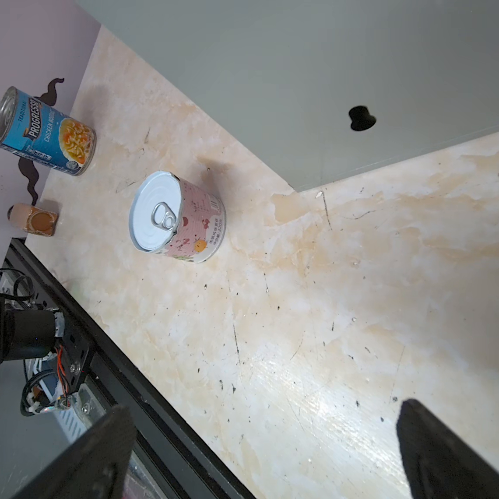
Could you estimate how far the pink-labelled short can is from the fingertips of the gripper?
A. 194 millimetres B. 332 millimetres C. 569 millimetres D. 974 millimetres
A
